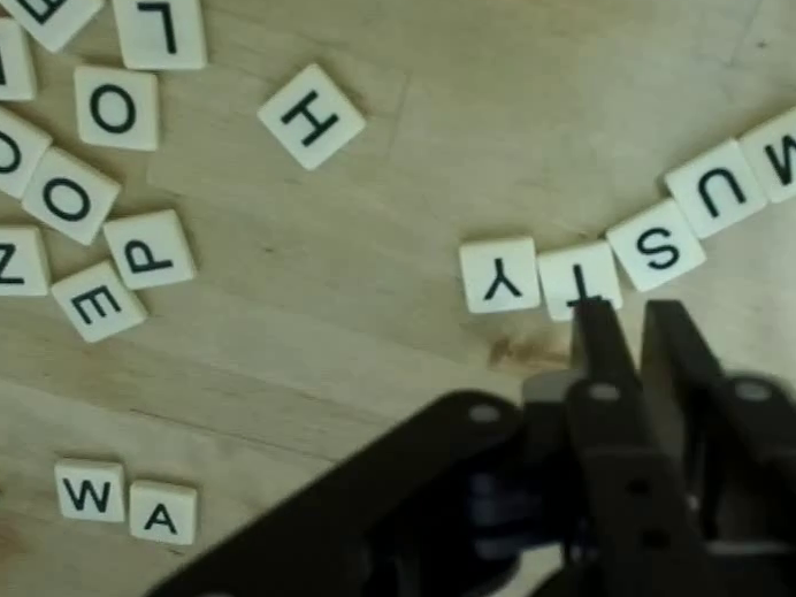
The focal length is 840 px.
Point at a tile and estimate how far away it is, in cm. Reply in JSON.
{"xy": [312, 120], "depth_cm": 20.0}
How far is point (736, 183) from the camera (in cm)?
19.8
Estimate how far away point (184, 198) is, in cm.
21.0
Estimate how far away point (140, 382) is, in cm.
23.3
